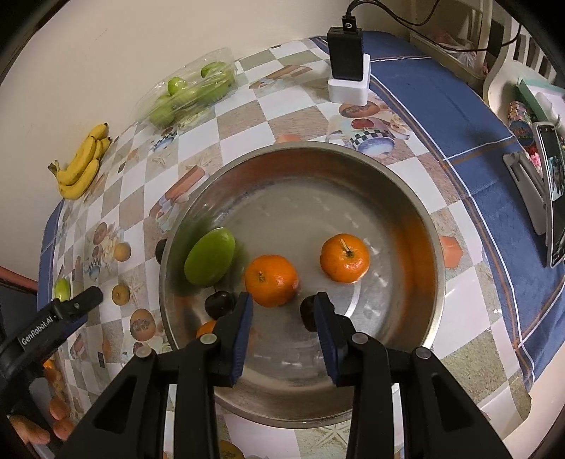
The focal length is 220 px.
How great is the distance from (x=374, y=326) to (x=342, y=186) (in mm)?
123

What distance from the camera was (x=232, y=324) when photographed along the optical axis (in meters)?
0.087

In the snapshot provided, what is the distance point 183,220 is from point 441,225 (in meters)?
0.240

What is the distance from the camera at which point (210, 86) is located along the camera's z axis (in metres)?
0.251

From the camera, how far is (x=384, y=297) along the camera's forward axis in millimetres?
156

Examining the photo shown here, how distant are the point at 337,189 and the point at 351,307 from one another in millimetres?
103

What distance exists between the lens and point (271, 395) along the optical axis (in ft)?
0.467

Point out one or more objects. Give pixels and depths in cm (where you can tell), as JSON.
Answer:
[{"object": "stand", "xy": [525, 189]}, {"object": "white block", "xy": [348, 92], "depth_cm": 20.6}, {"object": "steel bowl", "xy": [406, 198], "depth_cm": 14.3}, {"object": "green mango", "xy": [210, 261], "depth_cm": 17.4}]

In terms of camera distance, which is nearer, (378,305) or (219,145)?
(378,305)

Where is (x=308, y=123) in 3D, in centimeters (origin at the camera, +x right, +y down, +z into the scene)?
(3.1, -14.0, 22.6)

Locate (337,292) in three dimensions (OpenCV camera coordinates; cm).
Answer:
(4.5, 4.0, 16.8)

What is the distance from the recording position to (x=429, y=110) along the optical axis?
19.2 centimetres

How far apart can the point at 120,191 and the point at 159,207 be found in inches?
5.22

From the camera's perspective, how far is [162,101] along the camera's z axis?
284 mm

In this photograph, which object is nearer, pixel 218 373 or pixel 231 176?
pixel 218 373

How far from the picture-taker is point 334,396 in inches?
5.08

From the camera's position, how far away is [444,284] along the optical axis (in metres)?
0.117

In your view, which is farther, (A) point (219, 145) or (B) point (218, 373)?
(A) point (219, 145)
